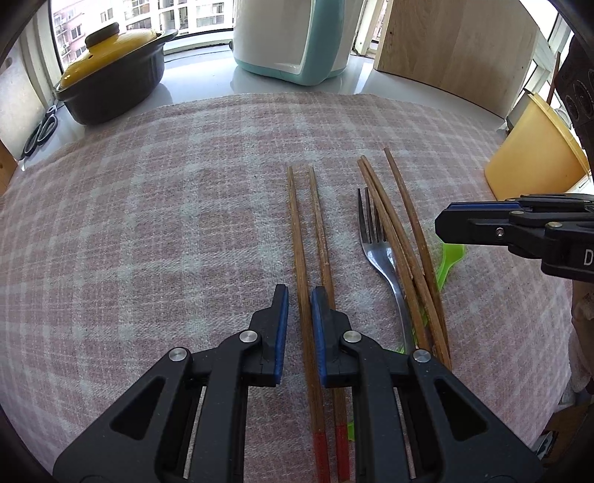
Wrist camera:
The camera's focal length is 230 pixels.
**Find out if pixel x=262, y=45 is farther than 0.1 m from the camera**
yes

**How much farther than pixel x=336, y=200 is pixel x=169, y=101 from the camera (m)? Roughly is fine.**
0.04 m

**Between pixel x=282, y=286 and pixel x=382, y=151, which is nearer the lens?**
pixel x=282, y=286

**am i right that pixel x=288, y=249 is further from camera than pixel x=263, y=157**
no

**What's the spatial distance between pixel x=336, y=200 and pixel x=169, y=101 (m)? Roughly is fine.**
0.23 m

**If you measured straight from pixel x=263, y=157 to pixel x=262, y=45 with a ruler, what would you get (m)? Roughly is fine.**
0.16 m

